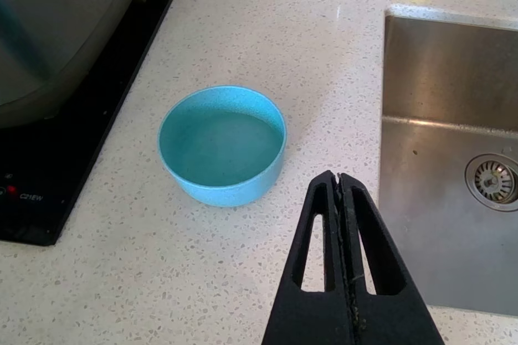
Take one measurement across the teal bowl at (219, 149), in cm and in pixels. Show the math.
Physical size ≈ 12.4 cm
Opposite edges: (212, 205), (229, 86)
Size in the image = √((229 − 212)² + (205 − 86)²) = 120 px
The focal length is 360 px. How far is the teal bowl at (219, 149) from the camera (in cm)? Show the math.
Depth = focal length × physical size / size in the image = 360 × 12.4 / 120 = 37.2 cm
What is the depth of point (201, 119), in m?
0.377
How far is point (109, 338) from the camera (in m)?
0.305
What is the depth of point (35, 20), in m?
0.327
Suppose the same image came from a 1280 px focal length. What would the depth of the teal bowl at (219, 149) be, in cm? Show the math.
Depth = focal length × physical size / size in the image = 1280 × 12.4 / 120 = 132.3 cm
